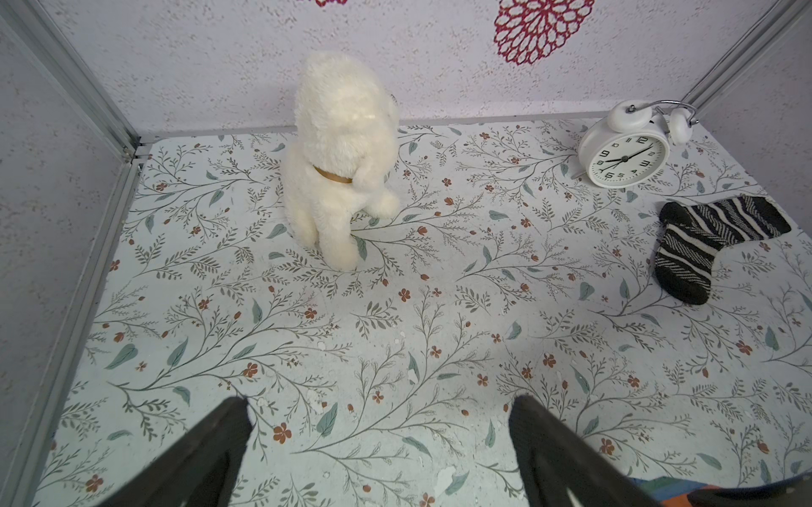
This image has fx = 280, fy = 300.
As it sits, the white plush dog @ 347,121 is 21 cm tall.
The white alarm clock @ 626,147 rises 12 cm from the work surface.
